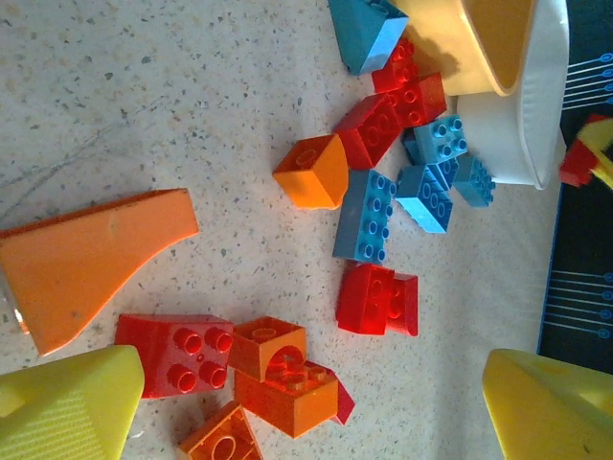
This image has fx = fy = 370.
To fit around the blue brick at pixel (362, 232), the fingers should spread 35 mm.
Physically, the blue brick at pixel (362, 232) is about 62 mm in length.
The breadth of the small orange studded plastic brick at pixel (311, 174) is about 42 mm.
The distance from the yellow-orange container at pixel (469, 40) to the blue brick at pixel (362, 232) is 156 mm.
